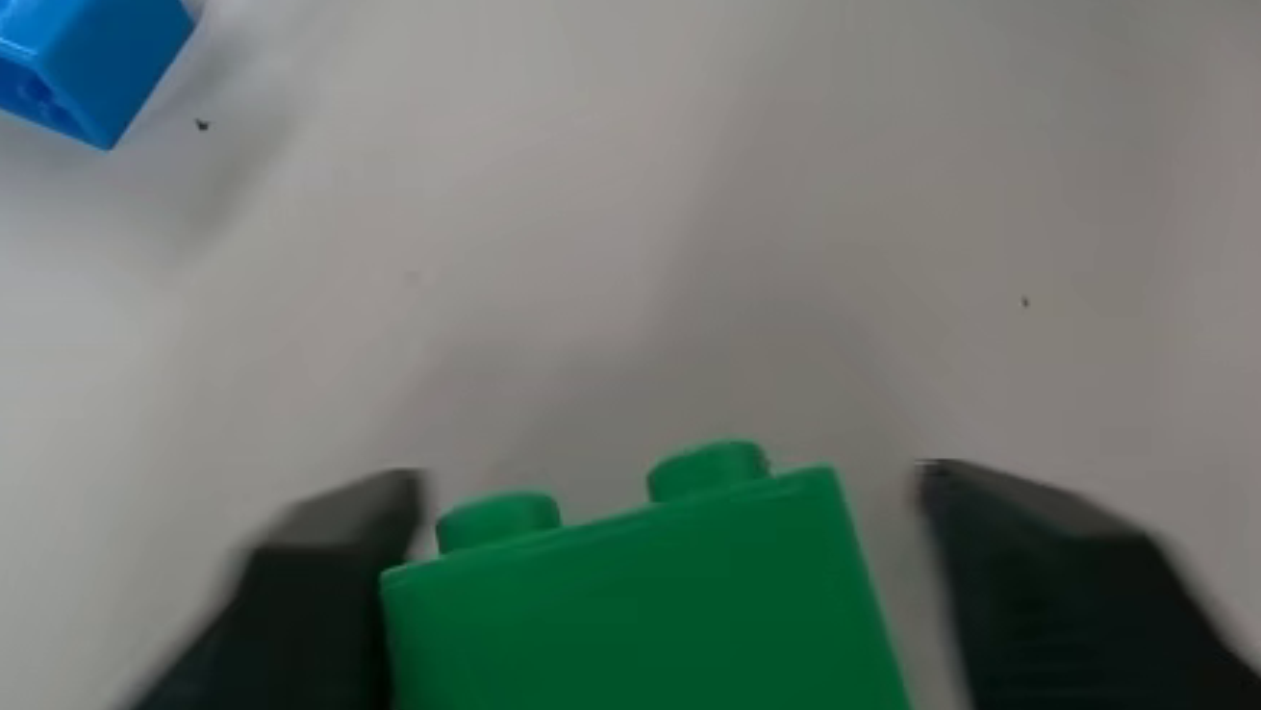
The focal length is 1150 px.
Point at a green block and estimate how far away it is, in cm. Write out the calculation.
Pixel: (644, 653)
Opposite edges: (396, 703), (873, 587)
Size in the image = √((873 − 396)² + (703 − 587)²) = 491 px
Real size ≈ 3.7 cm
Distance = focal length × real size / size in the image = 1150 × 3.7 / 491 = 8.7 cm
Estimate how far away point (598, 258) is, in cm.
12.6
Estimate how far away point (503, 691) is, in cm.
8.4
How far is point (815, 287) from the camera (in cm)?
12.3
